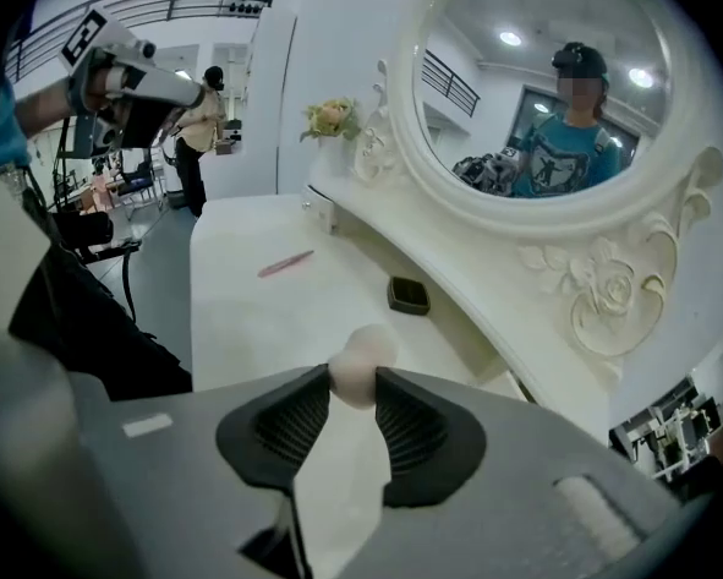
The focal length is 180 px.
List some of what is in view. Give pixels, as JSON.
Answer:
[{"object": "pale makeup sponge", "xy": [359, 360]}]

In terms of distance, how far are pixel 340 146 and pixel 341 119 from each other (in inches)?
3.51

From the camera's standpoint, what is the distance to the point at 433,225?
0.32m

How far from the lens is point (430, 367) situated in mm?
227

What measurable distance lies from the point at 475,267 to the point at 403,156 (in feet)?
0.84

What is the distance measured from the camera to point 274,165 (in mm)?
1203

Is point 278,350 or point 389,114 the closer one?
point 278,350

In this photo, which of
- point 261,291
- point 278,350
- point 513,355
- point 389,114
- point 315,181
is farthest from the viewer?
point 315,181

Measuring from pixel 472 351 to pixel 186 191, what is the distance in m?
2.55

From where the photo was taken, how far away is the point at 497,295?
0.22 metres

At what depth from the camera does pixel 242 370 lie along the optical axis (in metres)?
0.17

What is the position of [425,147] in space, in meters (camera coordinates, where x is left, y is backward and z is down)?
(-0.124, -0.286, -0.266)

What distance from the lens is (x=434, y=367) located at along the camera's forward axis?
0.750 ft

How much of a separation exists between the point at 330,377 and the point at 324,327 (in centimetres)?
13.1

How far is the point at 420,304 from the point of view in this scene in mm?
286

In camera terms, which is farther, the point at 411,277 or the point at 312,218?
the point at 312,218

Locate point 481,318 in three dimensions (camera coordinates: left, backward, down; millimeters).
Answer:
(-129, -181, 33)

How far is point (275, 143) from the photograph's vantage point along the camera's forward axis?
3.559 ft
